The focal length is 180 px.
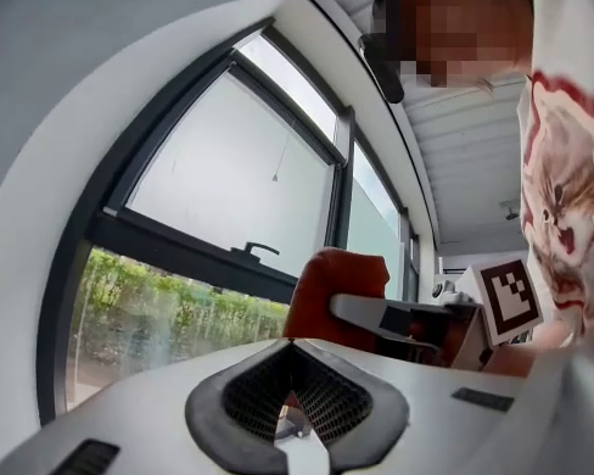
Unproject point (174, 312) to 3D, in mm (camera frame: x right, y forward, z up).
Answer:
(-364, 459, -221)

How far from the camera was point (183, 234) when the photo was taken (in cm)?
42.9

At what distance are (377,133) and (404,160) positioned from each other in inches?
17.09

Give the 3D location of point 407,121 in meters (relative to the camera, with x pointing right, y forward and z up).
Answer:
(0.996, 1.391, 1.056)

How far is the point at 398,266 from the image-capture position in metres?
1.98

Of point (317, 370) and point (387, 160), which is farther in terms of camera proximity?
point (387, 160)

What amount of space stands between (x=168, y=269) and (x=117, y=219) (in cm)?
17.0

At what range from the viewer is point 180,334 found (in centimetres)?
46.0

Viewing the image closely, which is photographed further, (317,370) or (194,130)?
(194,130)

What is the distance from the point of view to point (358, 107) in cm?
134.3

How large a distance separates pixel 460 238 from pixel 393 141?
2839mm

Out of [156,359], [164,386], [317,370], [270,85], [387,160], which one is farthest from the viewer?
[387,160]

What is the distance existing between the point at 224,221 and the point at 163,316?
13.81 inches

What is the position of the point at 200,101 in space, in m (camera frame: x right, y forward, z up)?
(-0.349, 0.546, 0.507)

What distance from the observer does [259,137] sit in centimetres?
73.6

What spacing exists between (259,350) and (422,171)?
95.13 inches

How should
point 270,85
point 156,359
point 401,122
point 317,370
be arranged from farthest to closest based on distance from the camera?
point 401,122 > point 270,85 > point 156,359 > point 317,370

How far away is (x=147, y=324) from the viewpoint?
15.72 inches

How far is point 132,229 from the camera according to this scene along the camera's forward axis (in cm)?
33.7

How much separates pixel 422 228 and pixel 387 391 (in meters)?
3.29

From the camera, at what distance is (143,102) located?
32.0cm

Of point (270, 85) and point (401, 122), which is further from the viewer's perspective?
point (401, 122)

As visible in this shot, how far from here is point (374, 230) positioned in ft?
4.90
